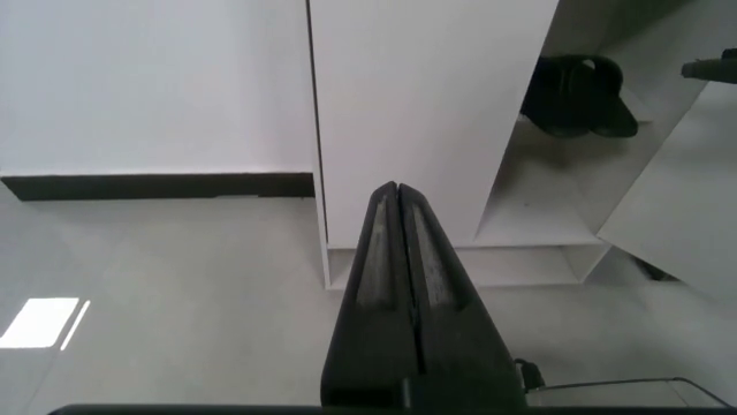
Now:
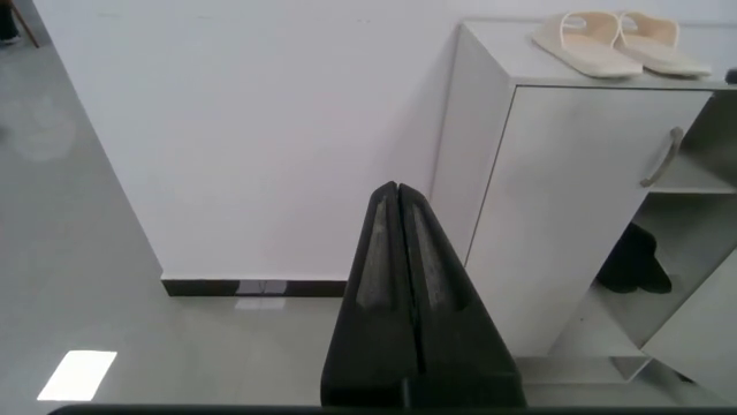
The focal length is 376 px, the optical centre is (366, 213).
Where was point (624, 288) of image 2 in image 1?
[571, 131]
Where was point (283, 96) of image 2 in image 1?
out of view
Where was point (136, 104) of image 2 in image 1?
out of view
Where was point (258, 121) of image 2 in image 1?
out of view
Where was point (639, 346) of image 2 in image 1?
[594, 231]
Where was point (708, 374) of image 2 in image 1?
[677, 255]
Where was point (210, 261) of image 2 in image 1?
[56, 148]
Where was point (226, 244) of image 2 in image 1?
[68, 122]
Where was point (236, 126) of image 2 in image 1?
out of view
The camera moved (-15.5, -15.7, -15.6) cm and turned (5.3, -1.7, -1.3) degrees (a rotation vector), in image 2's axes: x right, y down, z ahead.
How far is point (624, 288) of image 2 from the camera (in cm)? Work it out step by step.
Same point in image 1: (571, 131)
Lens distortion: small
With the camera's turn undone = (571, 131) rotated by (-5.3, 1.7, 1.3) degrees = (584, 171)
Shift in y = 171 − 288 = -117 px
Pixels from centre = 171 − 213 = -42 px
Depth = (focal length × move down − pixels from centre × move ahead) ÷ shift = (376 × (-15.7) − (-42) × (-15.6)) ÷ (-117) = (-5903.2 − 655.2) ÷ (-117) = -6558.4 ÷ (-117) = 56.1 cm
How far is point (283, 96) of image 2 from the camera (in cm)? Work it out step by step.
Same point in image 1: out of view, so can't triangulate
Estimated depth ≈ 56.0 cm
